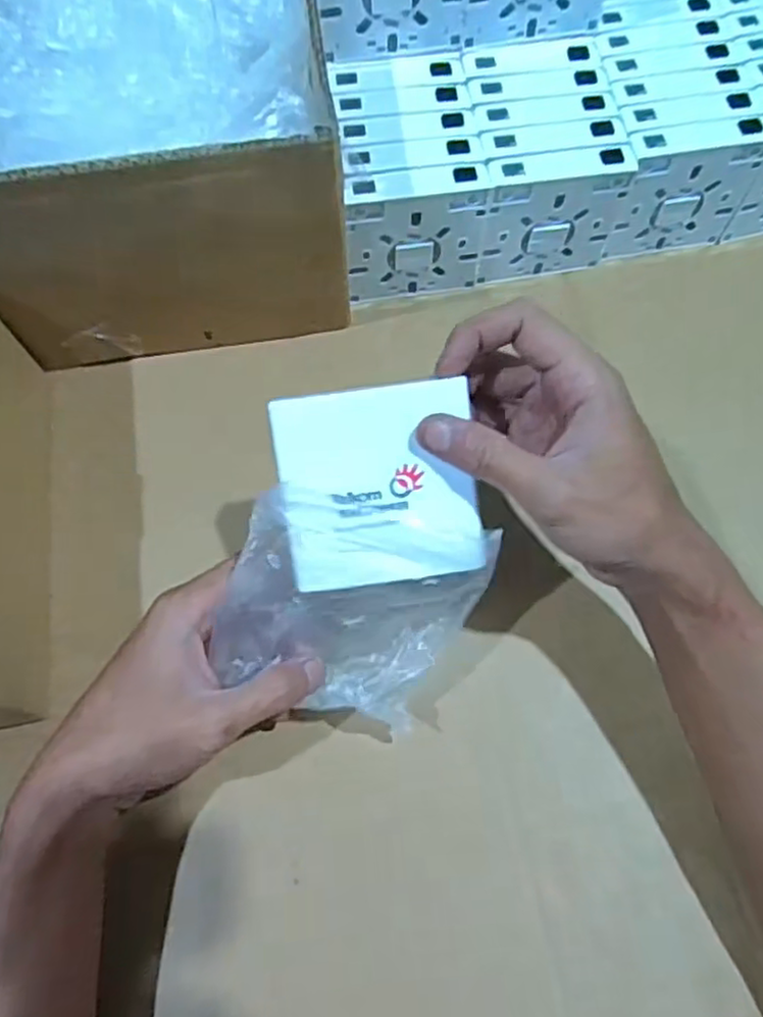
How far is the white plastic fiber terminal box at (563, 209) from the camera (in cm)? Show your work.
Edge pixels: (476, 236), (630, 186)
Physical size: about 10.1 cm
Apparent size = sqrt((630 - 476)^2 + (236 - 186)^2) = 162 px
Focal length: about 710 px
Distance = focal length * physical size / apparent size = 710 * 10.1 / 162 = 44.3 cm
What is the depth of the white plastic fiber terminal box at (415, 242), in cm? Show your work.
Edge pixels: (346, 237), (480, 237)
Physical size: about 8.3 cm
Apparent size = 480 - 346 = 134 px
Distance = focal length * physical size / apparent size = 710 * 8.3 / 134 = 44.0 cm
